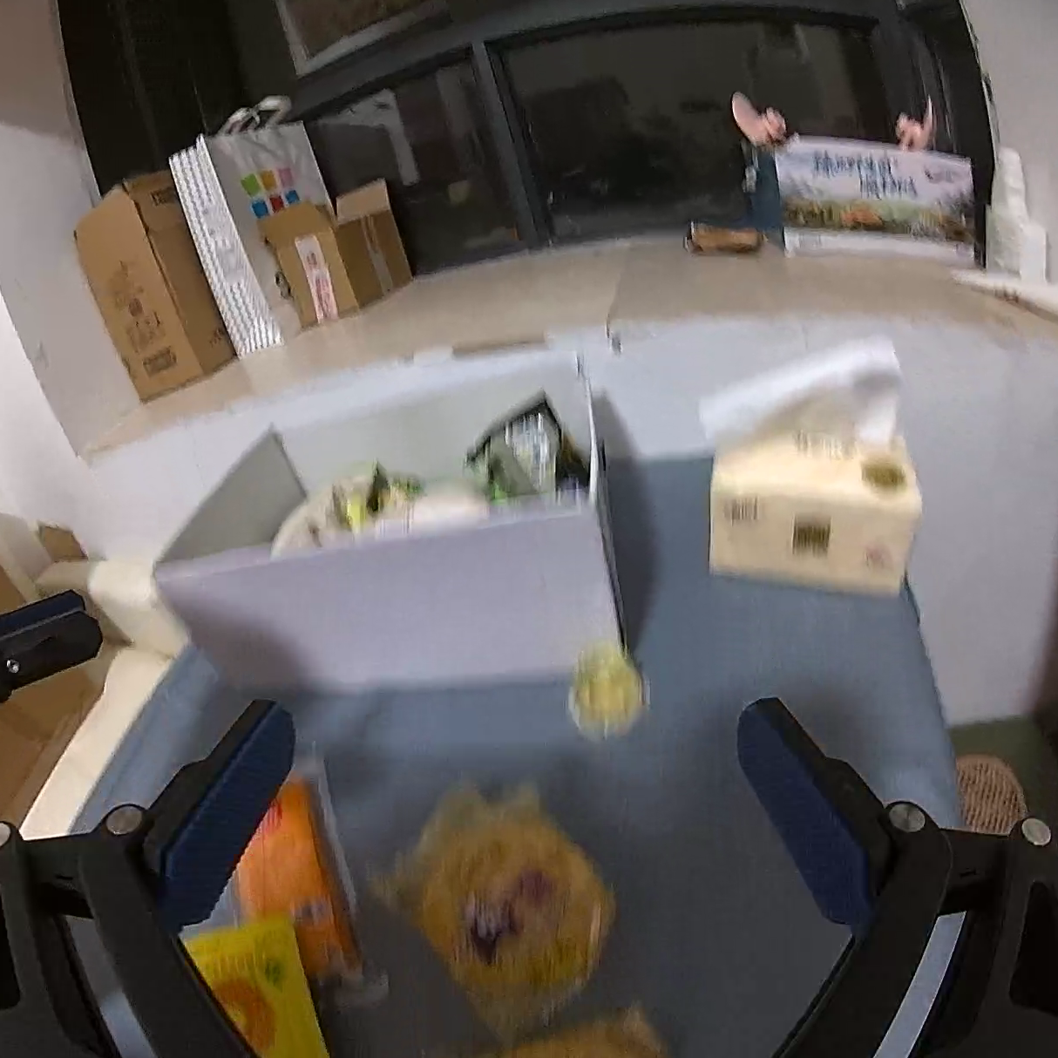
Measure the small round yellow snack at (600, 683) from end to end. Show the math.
Physical size ~ 5.0 cm
Edge pixels: (586, 651), (623, 733)
Size in pixels = sqrt((623 - 586)**2 + (733 - 651)**2) = 90 px
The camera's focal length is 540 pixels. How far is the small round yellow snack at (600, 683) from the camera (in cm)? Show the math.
Depth = focal length * physical size / size in pixels = 540 * 5.0 / 90 = 30.0 cm
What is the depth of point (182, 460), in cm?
63.6
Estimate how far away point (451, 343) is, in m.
0.47
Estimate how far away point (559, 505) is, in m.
0.23
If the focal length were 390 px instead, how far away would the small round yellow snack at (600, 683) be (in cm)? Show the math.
Depth = focal length * physical size / size in pixels = 390 * 5.0 / 90 = 21.7 cm
